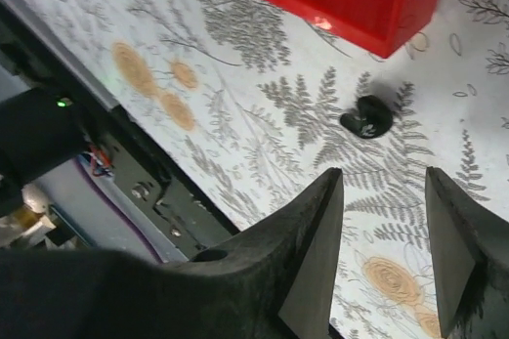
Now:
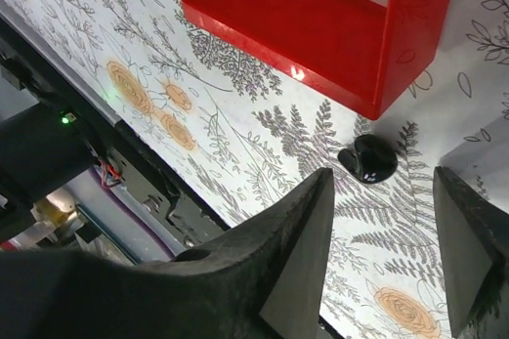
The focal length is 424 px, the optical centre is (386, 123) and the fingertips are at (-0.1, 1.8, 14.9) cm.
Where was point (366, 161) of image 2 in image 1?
[368, 115]
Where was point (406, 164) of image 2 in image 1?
[401, 124]
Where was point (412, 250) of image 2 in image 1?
[402, 212]
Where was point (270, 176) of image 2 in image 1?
[269, 150]
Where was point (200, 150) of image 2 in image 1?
[199, 130]
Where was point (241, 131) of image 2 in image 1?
[245, 105]
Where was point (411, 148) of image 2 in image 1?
[406, 107]
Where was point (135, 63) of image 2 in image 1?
[143, 43]
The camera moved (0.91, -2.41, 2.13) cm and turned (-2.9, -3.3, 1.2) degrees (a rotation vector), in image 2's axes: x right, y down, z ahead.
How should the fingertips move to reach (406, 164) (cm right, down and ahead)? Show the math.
In image 1: (401, 124)
Lens distortion: small
With the camera's turn undone = (401, 124) rotated by (2.9, 3.3, -1.2) degrees = (425, 102)
Shift in y = 102 − 164 = -62 px
Pixels from centre = 102 − 123 = -21 px
Depth = (focal length × move down − pixels from centre × move ahead) ÷ shift = (424 × (-2.41) − (-21) × 2.13) ÷ (-62) = (-1021.84 − (-44.73)) ÷ (-62) = -977.11 ÷ (-62) = 15.8 cm
Right of the camera = (x − centre x) × depth ÷ focal length = (406 − 386) × 15.8 ÷ 424 = 0.7 cm
Down from the camera = (y − centre y) × depth ÷ focal length = (164 − 123) × 15.8 ÷ 424 = 1.5 cm
Offset = (right, down, depth) − fingertips = (0.7, 1.5, 15.8) − (-0.1, 1.8, 14.9) = (0.8, -0.3, 0.9) cm
Between the fingers? maybe
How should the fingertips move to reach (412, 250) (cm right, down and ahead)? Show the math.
In image 1: (402, 212)
Lens distortion: small
With the camera's turn undone = (402, 212) rotated by (2.9, 3.3, -1.2) degrees = (428, 190)
Shift in y = 190 − 250 = -60 px
Pixels from centre = 190 − 123 = 67 px
Depth = (focal length × move down − pixels from centre × move ahead) ÷ shift = (424 × (-2.41) − 67 × 2.13) ÷ (-60) = (-1021.84 − 142.71) ÷ (-60) = -1164.55 ÷ (-60) = 19.4 cm
Right of the camera = (x − centre x) × depth ÷ focal length = (412 − 386) × 19.4 ÷ 424 = 1.2 cm
Down from the camera = (y − centre y) × depth ÷ focal length = (250 − 123) × 19.4 ÷ 424 = 5.8 cm
Offset = (right, down, depth) − fingertips = (1.2, 5.8, 19.4) − (-0.1, 1.8, 14.9) = (1.3, 4.0, 4.5) cm
Between the fingers? no
